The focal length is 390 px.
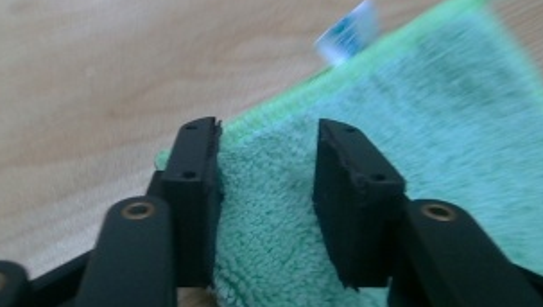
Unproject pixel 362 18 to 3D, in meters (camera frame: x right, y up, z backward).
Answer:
(0.035, 0.052, -0.153)

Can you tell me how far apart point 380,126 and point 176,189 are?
0.068 metres

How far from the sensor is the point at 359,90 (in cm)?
11.9

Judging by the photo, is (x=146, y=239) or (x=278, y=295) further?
(x=278, y=295)

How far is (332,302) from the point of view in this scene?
9.1cm

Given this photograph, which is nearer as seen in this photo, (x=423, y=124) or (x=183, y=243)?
(x=183, y=243)

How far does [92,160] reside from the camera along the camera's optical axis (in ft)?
0.363

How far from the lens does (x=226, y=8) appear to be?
0.472 feet

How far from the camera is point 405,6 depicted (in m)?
0.161

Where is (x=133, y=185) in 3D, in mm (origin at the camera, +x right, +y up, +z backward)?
(-40, -9, -110)

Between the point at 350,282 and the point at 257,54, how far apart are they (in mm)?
88

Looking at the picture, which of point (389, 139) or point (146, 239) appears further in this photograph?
point (389, 139)

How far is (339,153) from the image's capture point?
8.4cm

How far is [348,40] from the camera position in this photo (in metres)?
0.145

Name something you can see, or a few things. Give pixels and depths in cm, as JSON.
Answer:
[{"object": "white tag", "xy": [346, 29], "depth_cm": 14.8}]

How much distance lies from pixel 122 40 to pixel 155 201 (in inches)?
3.20

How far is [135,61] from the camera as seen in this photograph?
0.417ft

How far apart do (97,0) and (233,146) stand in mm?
80
